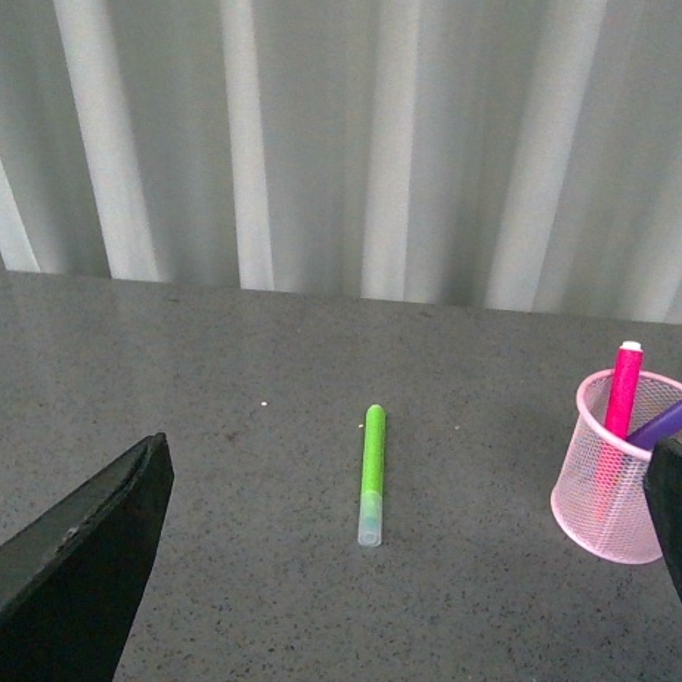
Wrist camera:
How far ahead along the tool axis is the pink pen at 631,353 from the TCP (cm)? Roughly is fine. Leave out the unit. 22
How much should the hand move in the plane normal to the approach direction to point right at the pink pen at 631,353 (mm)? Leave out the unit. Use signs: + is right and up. [157, -111]
